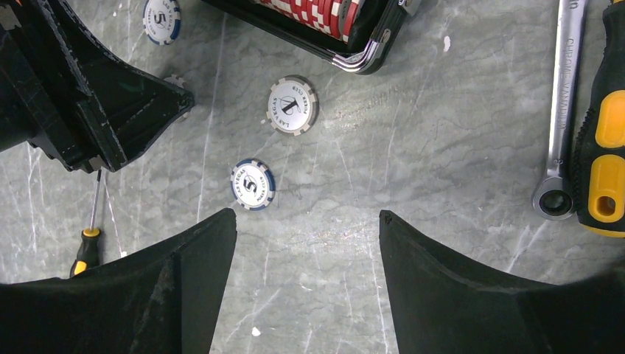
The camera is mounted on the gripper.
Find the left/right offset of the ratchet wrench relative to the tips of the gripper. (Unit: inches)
5.0 inches right
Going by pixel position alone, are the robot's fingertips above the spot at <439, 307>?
Yes
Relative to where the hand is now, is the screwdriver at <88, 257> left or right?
Left
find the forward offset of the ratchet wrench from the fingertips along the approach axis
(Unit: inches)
0.6 inches
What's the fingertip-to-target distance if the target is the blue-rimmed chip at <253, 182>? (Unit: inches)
4.2 inches
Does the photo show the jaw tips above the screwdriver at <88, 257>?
Yes
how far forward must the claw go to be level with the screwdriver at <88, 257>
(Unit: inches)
2.9 inches
